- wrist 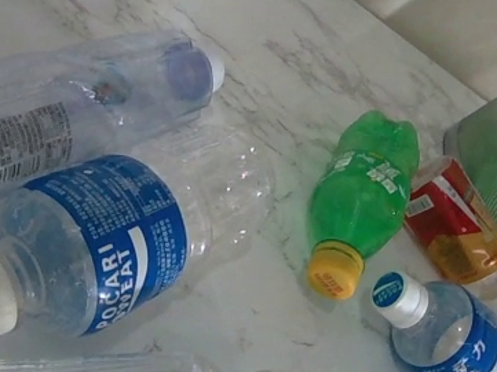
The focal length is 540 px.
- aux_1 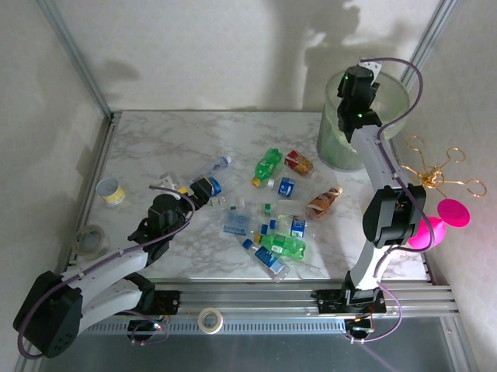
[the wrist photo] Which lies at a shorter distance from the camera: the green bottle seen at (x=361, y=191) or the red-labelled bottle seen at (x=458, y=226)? the green bottle
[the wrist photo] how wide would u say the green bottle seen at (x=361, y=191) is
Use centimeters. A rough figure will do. 6 cm
